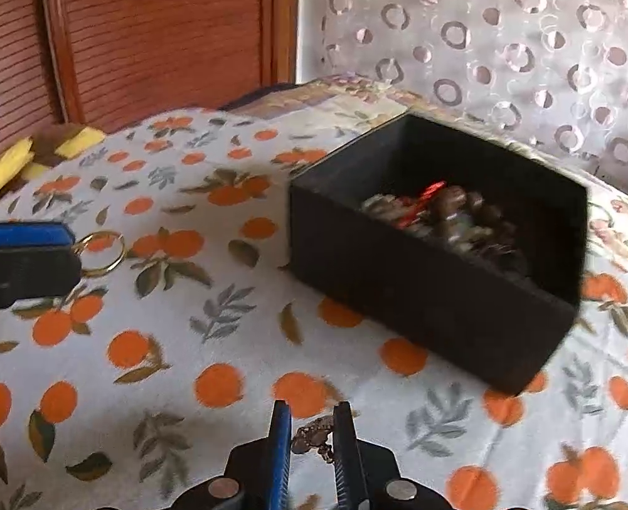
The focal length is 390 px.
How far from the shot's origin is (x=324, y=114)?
3.379 feet

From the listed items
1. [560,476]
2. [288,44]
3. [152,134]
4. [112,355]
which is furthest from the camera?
[288,44]

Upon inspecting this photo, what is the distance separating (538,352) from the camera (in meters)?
0.124

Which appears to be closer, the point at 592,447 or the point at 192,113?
the point at 592,447

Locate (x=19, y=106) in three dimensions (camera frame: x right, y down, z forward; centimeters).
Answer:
(-60.9, -34.6, 59.8)

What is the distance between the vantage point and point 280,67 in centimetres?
129.1

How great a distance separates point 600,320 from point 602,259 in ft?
0.228

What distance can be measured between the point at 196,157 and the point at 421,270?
0.227m

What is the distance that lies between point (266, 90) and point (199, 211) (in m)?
1.086

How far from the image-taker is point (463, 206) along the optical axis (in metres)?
0.202

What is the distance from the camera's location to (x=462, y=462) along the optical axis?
123 millimetres

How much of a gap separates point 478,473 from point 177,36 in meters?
1.077

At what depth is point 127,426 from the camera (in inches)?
5.09

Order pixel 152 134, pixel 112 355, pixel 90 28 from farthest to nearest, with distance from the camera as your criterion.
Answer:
pixel 90 28 > pixel 152 134 > pixel 112 355

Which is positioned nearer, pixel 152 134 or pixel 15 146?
pixel 152 134

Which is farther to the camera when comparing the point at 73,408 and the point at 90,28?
the point at 90,28

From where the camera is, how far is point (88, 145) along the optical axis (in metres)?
0.496

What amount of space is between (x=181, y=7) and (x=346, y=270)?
997 millimetres

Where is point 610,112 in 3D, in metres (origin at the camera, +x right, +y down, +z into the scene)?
(1.370, -0.743, 1.332)

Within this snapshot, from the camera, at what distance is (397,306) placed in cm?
16.0

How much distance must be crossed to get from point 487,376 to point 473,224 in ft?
0.296

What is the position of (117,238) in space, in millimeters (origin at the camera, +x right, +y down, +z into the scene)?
(-122, -14, 220)

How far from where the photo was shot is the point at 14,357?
0.149 metres
